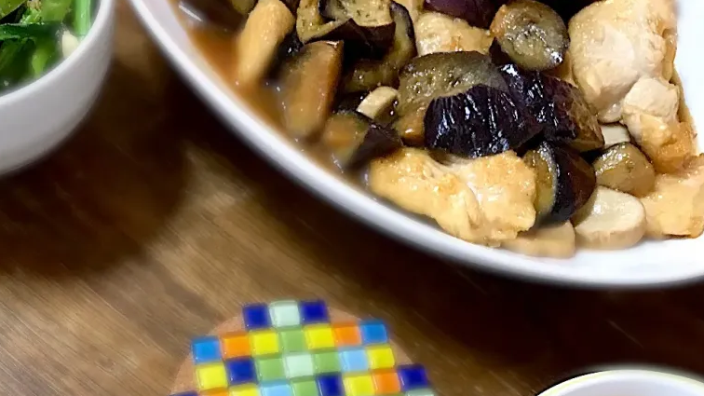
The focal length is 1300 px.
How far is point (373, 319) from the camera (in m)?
0.46
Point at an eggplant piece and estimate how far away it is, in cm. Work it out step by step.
Location: (459, 106)
Endpoints: (399, 86), (531, 129)
Size in the image = √((531 - 399)² + (129 - 86)²) = 139 px
True size ≈ 4.9 cm
Distance = focal length · true size / size in the image = 1300 · 4.9 / 139 = 45.8 cm
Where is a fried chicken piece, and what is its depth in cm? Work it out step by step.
Location: (462, 193)
Endpoints: (370, 173), (534, 209)
Size in the image = √((534 - 370)² + (209 - 173)²) = 168 px
True size ≈ 5.8 cm
Distance = focal length · true size / size in the image = 1300 · 5.8 / 168 = 44.9 cm
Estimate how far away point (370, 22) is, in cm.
47.5
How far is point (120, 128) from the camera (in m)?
0.48
